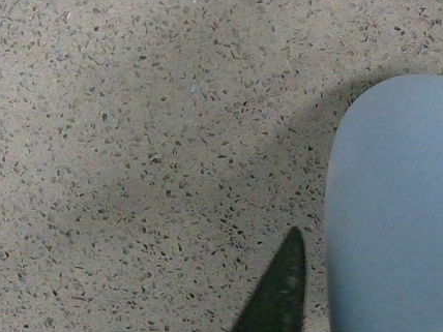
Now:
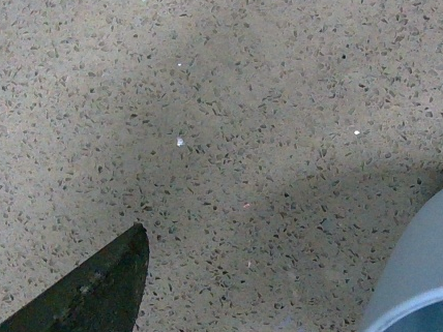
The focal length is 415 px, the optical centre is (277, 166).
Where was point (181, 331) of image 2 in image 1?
[191, 295]
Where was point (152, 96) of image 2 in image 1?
[164, 36]
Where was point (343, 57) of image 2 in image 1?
out of view
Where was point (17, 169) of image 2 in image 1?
[12, 114]
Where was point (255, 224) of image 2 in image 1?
[273, 180]
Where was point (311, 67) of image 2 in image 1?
[341, 7]
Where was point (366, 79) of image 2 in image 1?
[403, 21]
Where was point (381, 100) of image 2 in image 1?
[419, 45]
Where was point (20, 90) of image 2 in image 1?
[16, 27]
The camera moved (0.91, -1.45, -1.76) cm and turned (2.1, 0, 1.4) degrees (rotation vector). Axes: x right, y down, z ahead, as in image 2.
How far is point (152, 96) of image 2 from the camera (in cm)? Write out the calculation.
Match in image 1: (164, 36)
Lens distortion: small
Corrected for the turn = (164, 36) rotated by (-2.1, 0, -1.4) degrees = (162, 55)
Parallax in y = 55 - 96 = -41 px
Pixels from centre = 55 - 166 = -111 px
Depth = (focal length * move down - pixels from centre * move ahead) / parallax = (415 * (-1.45) - (-111) * (-1.76)) / (-41) = (-601.75 - 195.36) / (-41) = -797.11 / (-41) = 19.4 cm
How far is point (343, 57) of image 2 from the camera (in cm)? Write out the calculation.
Match in image 1: out of view, so can't triangulate
Depth: about 18.6 cm
